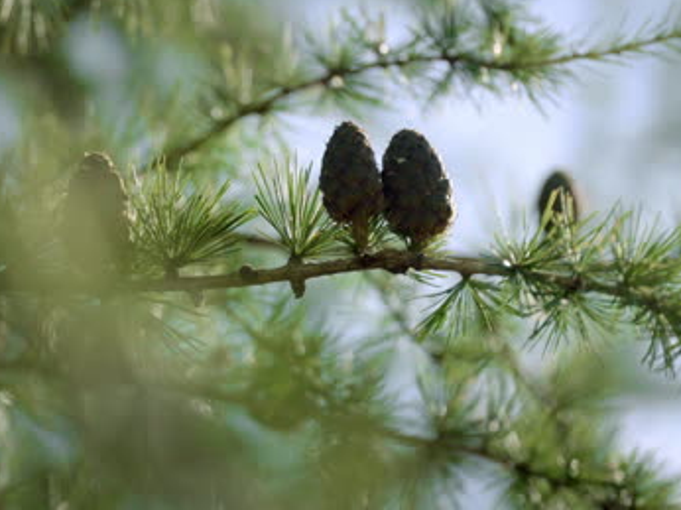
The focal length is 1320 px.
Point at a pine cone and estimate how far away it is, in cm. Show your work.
Pixel: (351, 182)
Edges: (343, 123), (359, 249)
Apparent size = sqrt((359 - 343)^2 + (249 - 123)^2) = 127 px
True size: about 3.1 cm
Distance = focal length * true size / apparent size = 1320 * 3.1 / 127 = 32.2 cm
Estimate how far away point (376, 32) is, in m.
0.436
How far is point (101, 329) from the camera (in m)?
0.347
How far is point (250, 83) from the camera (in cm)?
45.4
